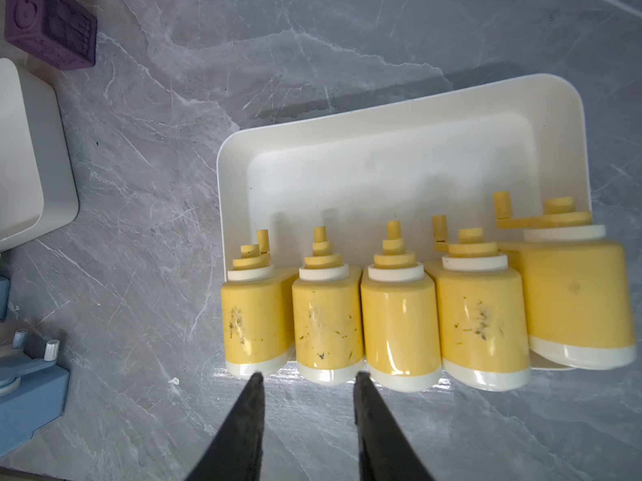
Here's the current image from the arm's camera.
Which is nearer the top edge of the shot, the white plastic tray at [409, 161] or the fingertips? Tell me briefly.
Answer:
The white plastic tray at [409, 161] is closer to the top edge than the fingertips.
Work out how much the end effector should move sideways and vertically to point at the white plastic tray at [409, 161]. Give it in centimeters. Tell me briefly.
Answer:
8.5 cm to the right and 3.3 cm up, roughly.
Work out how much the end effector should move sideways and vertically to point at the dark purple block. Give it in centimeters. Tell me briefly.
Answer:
27.8 cm to the left and 14.1 cm up, roughly.
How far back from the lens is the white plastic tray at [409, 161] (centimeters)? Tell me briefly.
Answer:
That's 24.1 cm.
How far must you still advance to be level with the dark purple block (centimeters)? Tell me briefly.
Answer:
28.2 cm or so.
